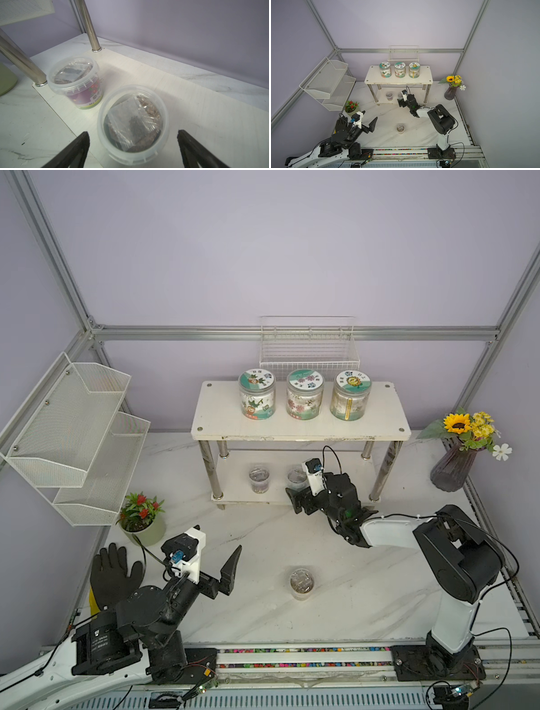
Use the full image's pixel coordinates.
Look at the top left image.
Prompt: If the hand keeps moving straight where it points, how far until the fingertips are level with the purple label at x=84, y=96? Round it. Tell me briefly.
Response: To be level with the purple label at x=84, y=96, the gripper must still advance 5 cm.

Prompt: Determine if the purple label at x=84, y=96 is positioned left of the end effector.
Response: Yes

